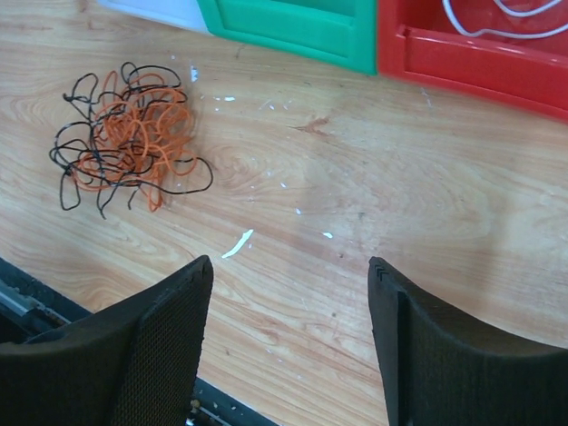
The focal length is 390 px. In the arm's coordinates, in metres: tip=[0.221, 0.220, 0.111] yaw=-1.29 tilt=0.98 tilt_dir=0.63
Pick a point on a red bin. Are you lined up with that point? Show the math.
Red bin: pixel (516, 64)
Going straight down, the gripper lands at: (371, 252)
Offset right in the picture ≈ 0.079 m
Offset up in the picture ≈ 0.083 m
Picture right, in the arm's axes = (cos(yaw), sin(yaw)) = (cos(-1.29), sin(-1.29)) = (0.277, -0.961)
Picture up, in the arm's axes = (-sin(yaw), cos(yaw)) = (0.961, 0.277)
Move = offset right * picture right + offset up * picture up = 0.079 * (0.277, -0.961) + 0.083 * (0.961, 0.277) = (0.102, -0.053) m
Goal = tip + move = (0.221, 0.220) + (0.102, -0.053) = (0.323, 0.167) m
Length of the move = sqrt(0.102^2 + (-0.053)^2) = 0.115 m
Lined up (within 0.02 m)? 0.115 >= 0.02, so no
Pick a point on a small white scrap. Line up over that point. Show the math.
Small white scrap: pixel (239, 244)
Going straight down, the gripper lands at: (371, 252)
Offset right in the picture ≈ -0.099 m
Offset up in the picture ≈ 0.003 m
Picture right, in the arm's axes = (cos(yaw), sin(yaw)) = (cos(-1.29), sin(-1.29)) = (0.277, -0.961)
Picture up, in the arm's axes = (-sin(yaw), cos(yaw)) = (0.961, 0.277)
Move = offset right * picture right + offset up * picture up = -0.099 * (0.277, -0.961) + 0.003 * (0.961, 0.277) = (-0.025, 0.096) m
Goal = tip + move = (0.221, 0.220) + (-0.025, 0.096) = (0.196, 0.316) m
Length of the move = sqrt((-0.025)^2 + 0.096^2) = 0.099 m
Lined up to begin with (within 0.02 m)? 0.099 >= 0.02, so no
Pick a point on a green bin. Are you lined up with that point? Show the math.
Green bin: pixel (298, 27)
Going straight down, the gripper lands at: (371, 252)
Offset right in the picture ≈ -0.026 m
Offset up in the picture ≈ 0.123 m
Picture right, in the arm's axes = (cos(yaw), sin(yaw)) = (cos(-1.29), sin(-1.29)) = (0.277, -0.961)
Picture up, in the arm's axes = (-sin(yaw), cos(yaw)) = (0.961, 0.277)
Move = offset right * picture right + offset up * picture up = -0.026 * (0.277, -0.961) + 0.123 * (0.961, 0.277) = (0.111, 0.059) m
Goal = tip + move = (0.221, 0.220) + (0.111, 0.059) = (0.332, 0.279) m
Length of the move = sqrt(0.111^2 + 0.059^2) = 0.126 m
Lined up (within 0.02 m)? 0.126 >= 0.02, so no
